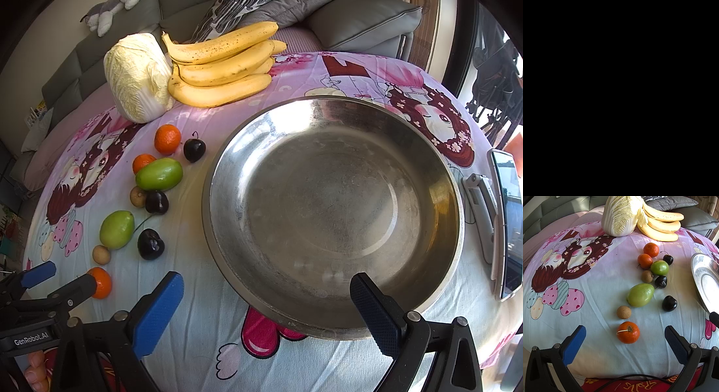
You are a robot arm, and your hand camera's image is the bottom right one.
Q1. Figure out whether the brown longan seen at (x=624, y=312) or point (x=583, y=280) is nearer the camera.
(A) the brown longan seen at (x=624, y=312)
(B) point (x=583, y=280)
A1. (A)

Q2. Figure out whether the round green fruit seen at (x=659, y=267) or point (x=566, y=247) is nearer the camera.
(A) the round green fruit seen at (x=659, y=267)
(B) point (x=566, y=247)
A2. (A)

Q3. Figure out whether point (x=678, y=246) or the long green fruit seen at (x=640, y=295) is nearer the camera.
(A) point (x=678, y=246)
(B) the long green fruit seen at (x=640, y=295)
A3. (B)

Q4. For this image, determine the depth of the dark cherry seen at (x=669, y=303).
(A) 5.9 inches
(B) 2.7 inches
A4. (A)

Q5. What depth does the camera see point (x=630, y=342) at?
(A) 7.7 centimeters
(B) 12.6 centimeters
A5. (B)

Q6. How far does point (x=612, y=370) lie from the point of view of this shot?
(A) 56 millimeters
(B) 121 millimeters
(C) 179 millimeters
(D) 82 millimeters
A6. (B)

